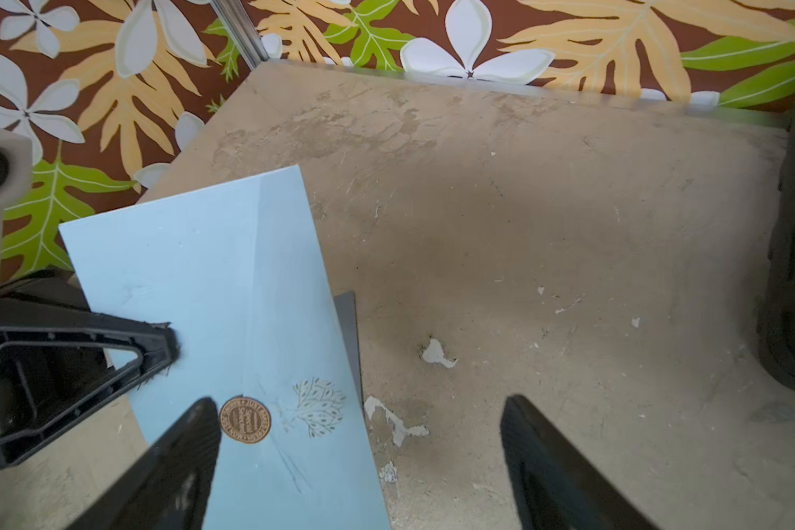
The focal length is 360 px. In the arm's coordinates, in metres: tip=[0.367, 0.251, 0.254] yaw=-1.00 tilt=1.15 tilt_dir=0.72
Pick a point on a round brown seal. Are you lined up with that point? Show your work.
Round brown seal: at (245, 418)
Going straight down, the gripper lands at: (458, 479)
Offset right in the picture ≈ -0.082 m
Offset up in the picture ≈ 0.015 m
Picture right, in the arm's axes = (cos(yaw), sin(yaw)) = (cos(-1.00), sin(-1.00)) = (0.540, -0.841)
Picture up, in the arm's axes = (-sin(yaw), cos(yaw)) = (0.841, 0.540)
Move = offset right × picture right + offset up × picture up = -0.082 × (0.540, -0.841) + 0.015 × (0.841, 0.540) = (-0.032, 0.077) m
Goal = tip + move = (0.367, 0.251) + (-0.032, 0.077) = (0.335, 0.328) m
Length of the move = √((-0.032)² + 0.077²) = 0.083 m
Lined up (within 0.02 m)? 0.083 ≥ 0.02, so no
